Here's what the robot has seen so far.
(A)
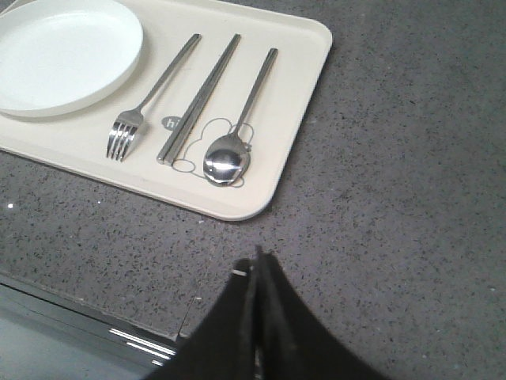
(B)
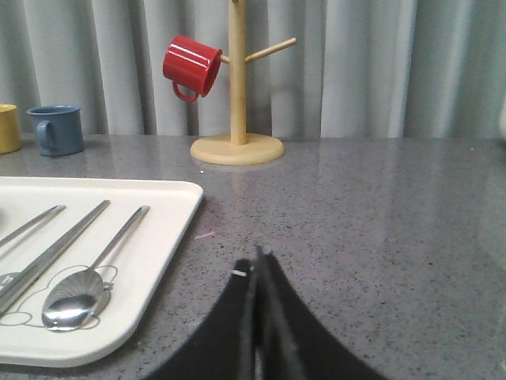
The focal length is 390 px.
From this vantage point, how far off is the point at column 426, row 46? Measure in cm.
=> 65.6 centimetres
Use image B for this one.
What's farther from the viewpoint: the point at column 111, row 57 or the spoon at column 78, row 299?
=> The point at column 111, row 57
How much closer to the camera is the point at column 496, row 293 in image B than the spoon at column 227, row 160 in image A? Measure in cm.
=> 6.4 centimetres
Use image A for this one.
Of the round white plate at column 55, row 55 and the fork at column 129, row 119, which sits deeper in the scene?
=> The round white plate
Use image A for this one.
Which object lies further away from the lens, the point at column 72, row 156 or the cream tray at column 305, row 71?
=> The cream tray at column 305, row 71
